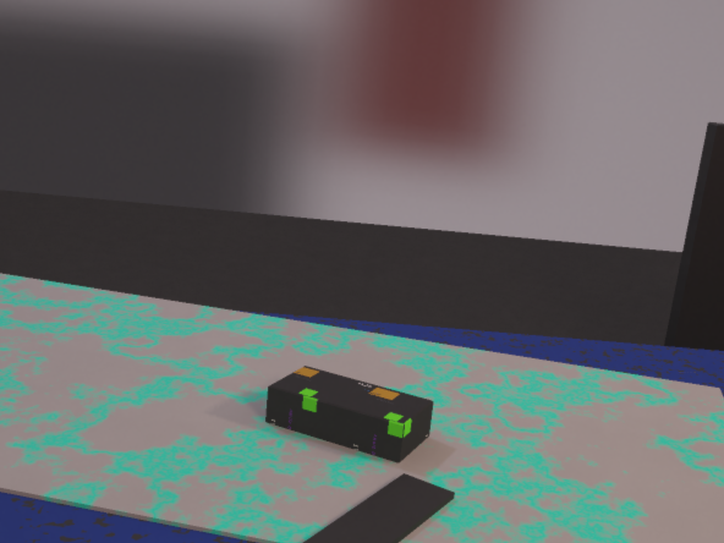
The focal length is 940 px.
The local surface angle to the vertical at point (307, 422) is 0 deg.
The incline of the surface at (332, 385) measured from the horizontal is 0 deg.
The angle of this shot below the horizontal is 15 deg.
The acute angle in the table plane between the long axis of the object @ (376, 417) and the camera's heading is 65 deg.
